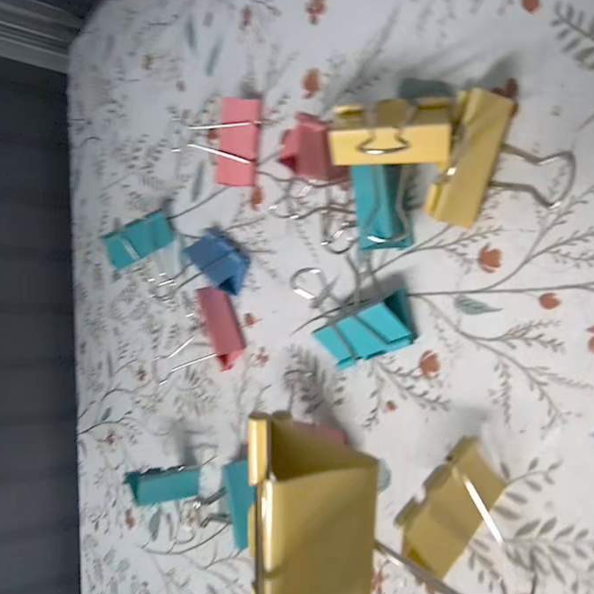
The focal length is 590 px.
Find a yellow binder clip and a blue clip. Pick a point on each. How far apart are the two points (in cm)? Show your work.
Yellow binder clip: pixel (484, 111), depth ≈ 24.2 cm
Blue clip: pixel (372, 332), depth ≈ 29.3 cm
Gap across the image ≈ 9.0 cm
Depth gap = 29.3 − 24.2 = 5.1 cm
Distance = √(gap across the image² + depth gap²) = √(9.0² + 5.1²) = 10.3 cm
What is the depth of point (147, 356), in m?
0.52
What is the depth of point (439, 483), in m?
0.23
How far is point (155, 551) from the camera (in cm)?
50.4
